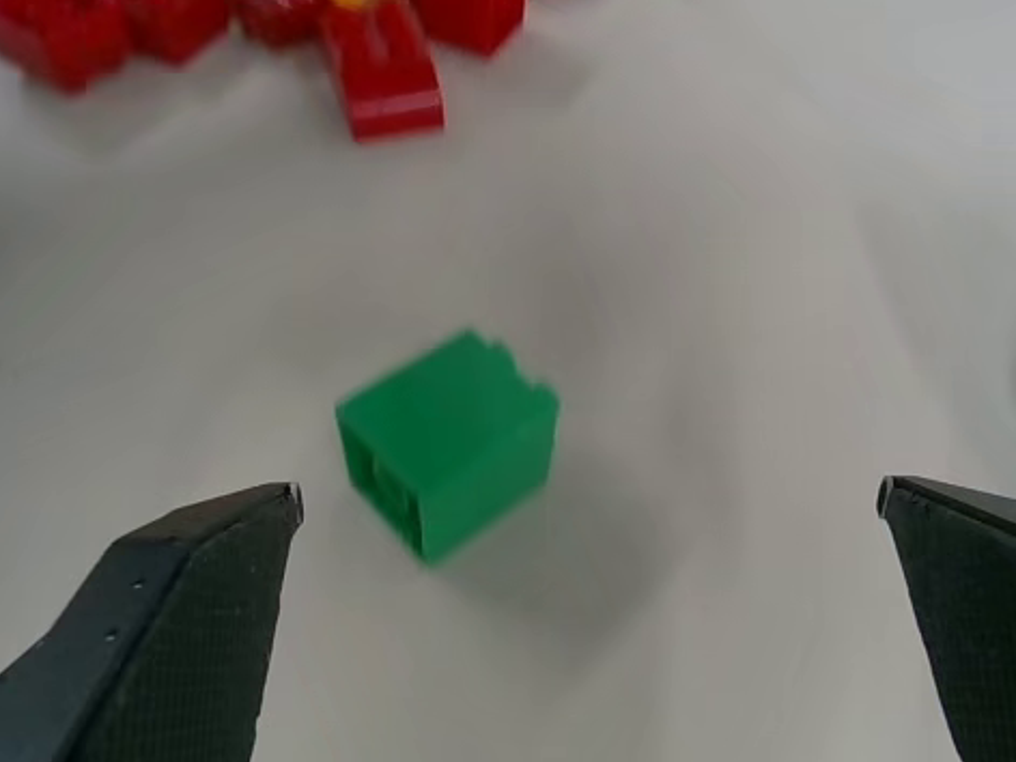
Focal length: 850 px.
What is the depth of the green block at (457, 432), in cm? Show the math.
Actual size: about 4.3 cm
Edges: (366, 499), (526, 382)
Size in pixels = sqrt((526 - 366)^2 + (499 - 382)^2) = 198 px
Depth = focal length * actual size / size in pixels = 850 * 4.3 / 198 = 18.5 cm
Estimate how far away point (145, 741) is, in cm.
6.4
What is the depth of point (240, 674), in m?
0.09
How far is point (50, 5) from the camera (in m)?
0.25
